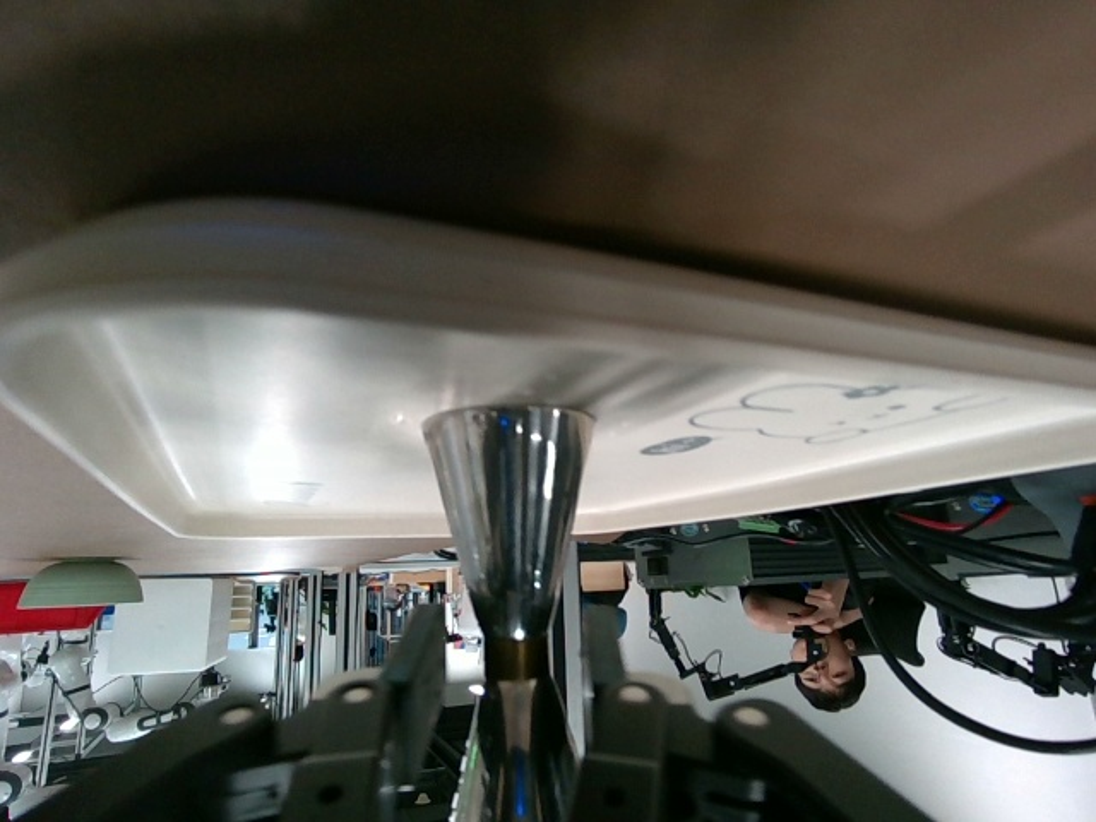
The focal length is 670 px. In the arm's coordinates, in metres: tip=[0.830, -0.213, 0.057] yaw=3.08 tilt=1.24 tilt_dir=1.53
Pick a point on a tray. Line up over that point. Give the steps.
Tray: at (257, 394)
Going straight down, the gripper lands at: (502, 442)
Error right in the image ≈ -0.038 m
Error up in the image ≈ 0.064 m
Image right, in the arm's axes = (cos(yaw), sin(yaw)) = (cos(3.08), sin(3.08)) = (-0.998, 0.062)
Image up, in the arm's axes = (-sin(yaw), cos(yaw)) = (-0.062, -0.998)
Move = error right × image right + error up × image up = -0.038 × (-0.998, 0.062) + 0.064 × (-0.062, -0.998) = (0.034, -0.066) m
New position = tip + move = (0.830, -0.213) + (0.034, -0.066) = (0.864, -0.279) m
Distance to move = √(0.034² + (-0.066)²) = 0.074 m
Lined up already (within 0.02 m)? 0.074 ≥ 0.02, so no
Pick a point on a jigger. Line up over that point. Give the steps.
Jigger: at (507, 497)
Going straight down, the gripper lands at: (502, 442)
Error right in the image ≈ 0.003 m
Error up in the image ≈ 0.042 m, after correcting for the viewing angle (in raw pixels, the point is below the landing spot)
Image right, in the arm's axes = (cos(yaw), sin(yaw)) = (cos(3.08), sin(3.08)) = (-0.998, 0.062)
Image up, in the arm's axes = (-sin(yaw), cos(yaw)) = (-0.062, -0.998)
Move = error right × image right + error up × image up = 0.003 × (-0.998, 0.062) + 0.042 × (-0.062, -0.998) = (-0.006, -0.042) m
New position = tip + move = (0.830, -0.213) + (-0.006, -0.042) = (0.824, -0.255) m
Distance to move = √((-0.006)² + (-0.042)²) = 0.042 m
Lined up already (within 0.02 m)? 0.042 ≥ 0.02, so no
